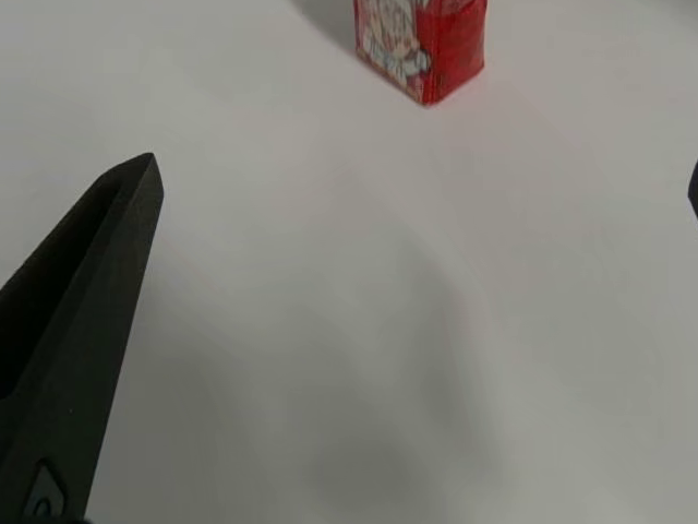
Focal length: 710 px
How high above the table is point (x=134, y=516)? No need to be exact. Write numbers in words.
zero inches
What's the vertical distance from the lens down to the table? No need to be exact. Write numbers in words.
nine inches
